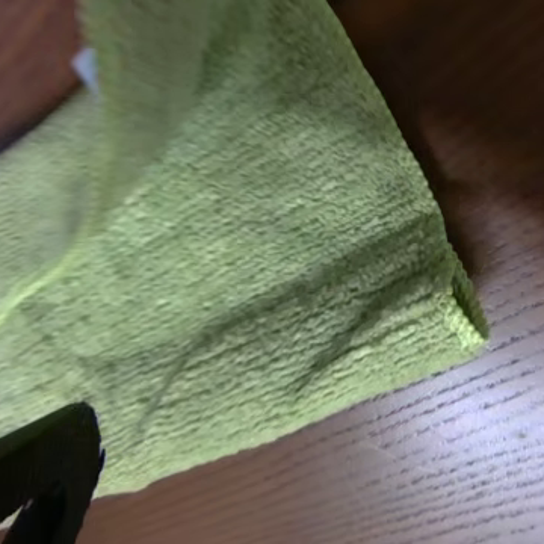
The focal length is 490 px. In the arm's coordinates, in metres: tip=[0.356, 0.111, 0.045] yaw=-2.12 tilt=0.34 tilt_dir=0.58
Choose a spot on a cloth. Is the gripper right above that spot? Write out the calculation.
Cloth: pixel (186, 271)
Going straight down, the gripper lands at: (374, 374)
Offset right in the picture ~ -0.065 m
Offset up in the picture ~ 0.016 m
Picture right, in the arm's axes = (cos(yaw), sin(yaw)) = (cos(-2.12), sin(-2.12)) = (-0.522, -0.853)
Picture up, in the arm's axes = (-sin(yaw), cos(yaw)) = (0.853, -0.522)
Move = offset right * picture right + offset up * picture up = -0.065 * (-0.522, -0.853) + 0.016 * (0.853, -0.522) = (0.048, 0.047) m
Target = tip + move = (0.356, 0.111) + (0.048, 0.047) = (0.404, 0.158) m
Distance to move = sqrt(0.048**2 + 0.047**2) = 0.067 m
Lined up (within 0.02 m)? 0.067 >= 0.02, so no
